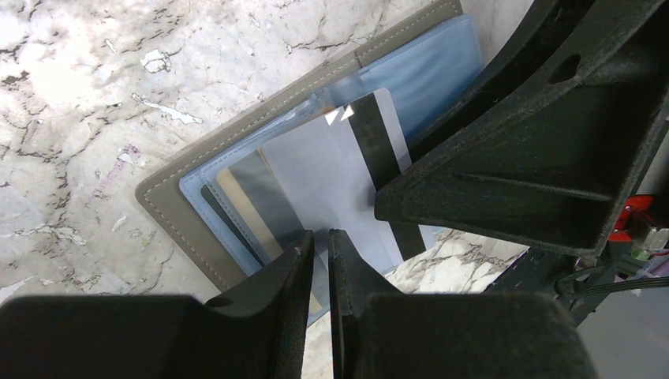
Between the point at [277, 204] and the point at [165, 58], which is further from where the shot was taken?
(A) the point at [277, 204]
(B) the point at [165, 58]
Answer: A
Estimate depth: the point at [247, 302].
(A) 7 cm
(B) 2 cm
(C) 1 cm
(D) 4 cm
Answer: A
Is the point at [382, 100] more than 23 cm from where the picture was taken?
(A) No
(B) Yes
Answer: A
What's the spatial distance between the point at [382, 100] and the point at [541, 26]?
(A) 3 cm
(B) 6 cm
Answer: B
